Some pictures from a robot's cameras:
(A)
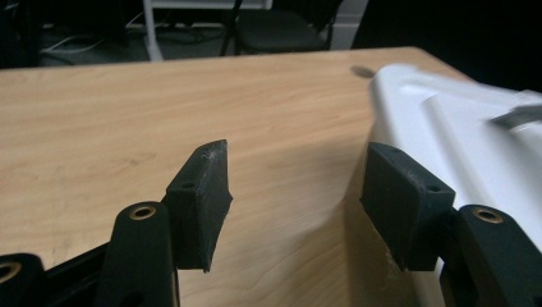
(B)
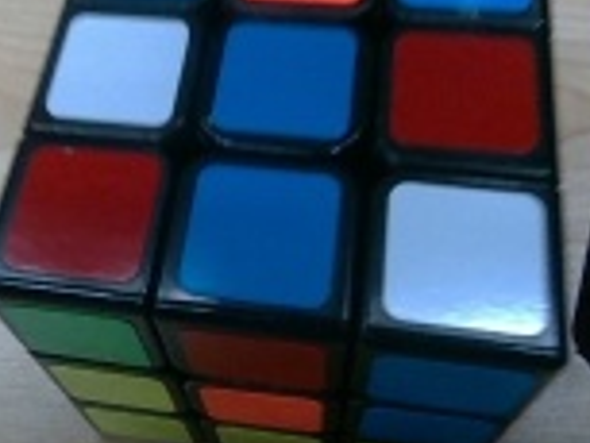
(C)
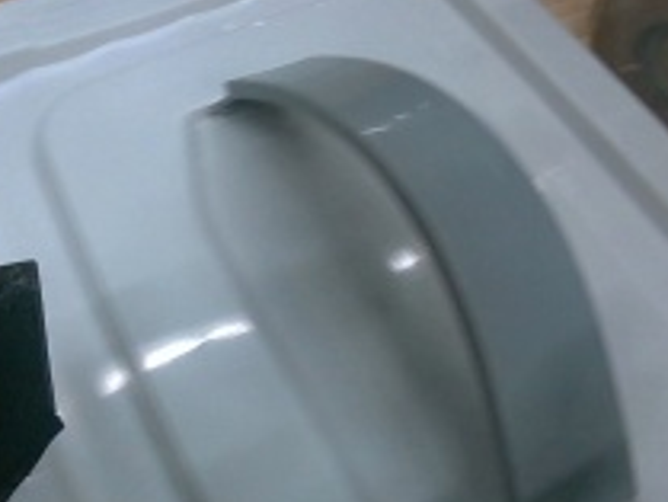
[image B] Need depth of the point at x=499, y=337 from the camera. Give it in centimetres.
7.7
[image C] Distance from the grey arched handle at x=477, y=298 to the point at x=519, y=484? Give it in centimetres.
3.1
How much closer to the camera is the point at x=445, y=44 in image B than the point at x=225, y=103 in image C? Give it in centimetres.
9.7
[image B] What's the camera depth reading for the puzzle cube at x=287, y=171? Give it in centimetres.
7.7
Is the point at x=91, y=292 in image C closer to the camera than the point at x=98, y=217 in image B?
No
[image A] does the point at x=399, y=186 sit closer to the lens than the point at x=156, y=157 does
Yes
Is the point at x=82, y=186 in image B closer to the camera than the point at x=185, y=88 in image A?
Yes
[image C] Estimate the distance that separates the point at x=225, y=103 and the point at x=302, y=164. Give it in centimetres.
2.7
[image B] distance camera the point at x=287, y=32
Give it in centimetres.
8.9
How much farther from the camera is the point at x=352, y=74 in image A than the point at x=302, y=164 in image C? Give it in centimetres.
32.8
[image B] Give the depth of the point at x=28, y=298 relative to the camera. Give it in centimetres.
8.0
